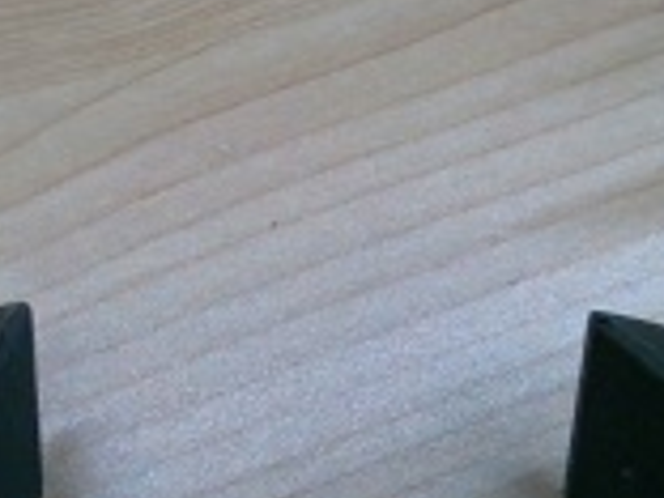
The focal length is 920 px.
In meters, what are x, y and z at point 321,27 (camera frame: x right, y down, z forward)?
(-0.002, -0.035, 0.150)

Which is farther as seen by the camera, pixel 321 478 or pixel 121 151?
pixel 121 151

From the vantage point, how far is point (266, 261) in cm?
12.4

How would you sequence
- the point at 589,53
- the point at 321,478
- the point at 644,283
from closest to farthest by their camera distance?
the point at 321,478, the point at 644,283, the point at 589,53

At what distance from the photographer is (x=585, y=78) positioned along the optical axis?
0.149 meters

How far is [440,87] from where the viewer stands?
145 mm

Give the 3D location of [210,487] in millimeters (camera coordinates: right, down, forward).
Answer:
(-14, 28, 105)

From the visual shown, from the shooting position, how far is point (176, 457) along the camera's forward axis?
107mm

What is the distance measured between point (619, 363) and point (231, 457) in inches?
1.79

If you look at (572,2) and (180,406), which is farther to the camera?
(572,2)

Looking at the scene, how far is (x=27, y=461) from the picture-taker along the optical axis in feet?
0.271

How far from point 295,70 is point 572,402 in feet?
0.210

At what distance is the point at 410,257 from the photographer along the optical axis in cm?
12.7

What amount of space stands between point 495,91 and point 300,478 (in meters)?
0.069

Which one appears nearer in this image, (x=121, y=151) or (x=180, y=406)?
(x=180, y=406)

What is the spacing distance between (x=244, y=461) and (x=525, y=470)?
1.31 inches

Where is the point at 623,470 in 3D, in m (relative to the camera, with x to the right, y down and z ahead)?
(0.026, 0.020, 0.086)

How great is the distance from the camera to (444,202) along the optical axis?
132mm

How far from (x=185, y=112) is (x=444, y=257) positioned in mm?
44

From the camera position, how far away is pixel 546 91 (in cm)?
14.7

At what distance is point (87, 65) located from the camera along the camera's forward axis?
0.459ft

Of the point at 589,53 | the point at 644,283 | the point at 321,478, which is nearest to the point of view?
the point at 321,478

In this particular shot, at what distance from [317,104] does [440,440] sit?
5.5 centimetres
